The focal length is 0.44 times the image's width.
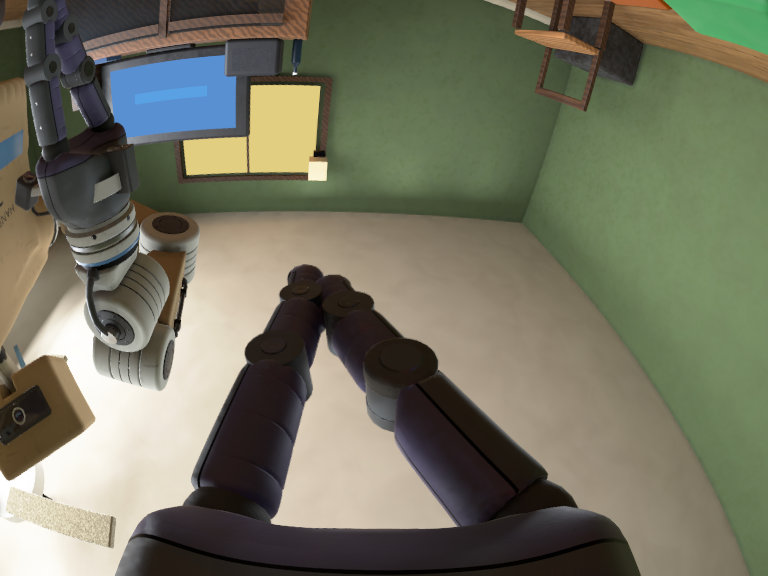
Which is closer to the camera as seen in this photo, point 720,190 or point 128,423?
point 128,423

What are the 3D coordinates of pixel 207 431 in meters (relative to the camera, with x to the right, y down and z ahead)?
(-0.990, 0.805, 1.604)

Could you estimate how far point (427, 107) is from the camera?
316.2 centimetres

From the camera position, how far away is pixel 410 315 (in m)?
2.606

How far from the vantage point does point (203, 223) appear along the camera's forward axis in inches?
127.49

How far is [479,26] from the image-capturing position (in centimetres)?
262.7

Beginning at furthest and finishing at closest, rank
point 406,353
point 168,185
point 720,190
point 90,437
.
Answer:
point 168,185 → point 720,190 → point 90,437 → point 406,353

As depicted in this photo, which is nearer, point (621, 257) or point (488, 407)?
point (488, 407)

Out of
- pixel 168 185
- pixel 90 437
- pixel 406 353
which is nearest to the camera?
pixel 406 353

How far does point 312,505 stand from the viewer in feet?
4.632

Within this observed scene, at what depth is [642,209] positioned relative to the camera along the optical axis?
2426mm

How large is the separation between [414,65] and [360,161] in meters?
1.176

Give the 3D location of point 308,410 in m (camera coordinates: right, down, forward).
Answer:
(-0.438, 0.711, 1.845)

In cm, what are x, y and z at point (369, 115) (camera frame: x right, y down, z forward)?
(-14.7, -174.7, 312.4)

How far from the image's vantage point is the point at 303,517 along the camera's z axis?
1354 mm

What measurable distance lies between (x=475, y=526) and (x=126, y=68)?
2917mm

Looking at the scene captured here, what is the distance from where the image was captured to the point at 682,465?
5.384ft

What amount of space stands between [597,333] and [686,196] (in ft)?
4.978

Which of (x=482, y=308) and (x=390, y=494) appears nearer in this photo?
(x=390, y=494)

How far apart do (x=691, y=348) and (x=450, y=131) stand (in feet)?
10.453

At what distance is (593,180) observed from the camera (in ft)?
9.870

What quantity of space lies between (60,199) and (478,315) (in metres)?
2.780

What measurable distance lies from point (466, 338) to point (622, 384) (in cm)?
146.2
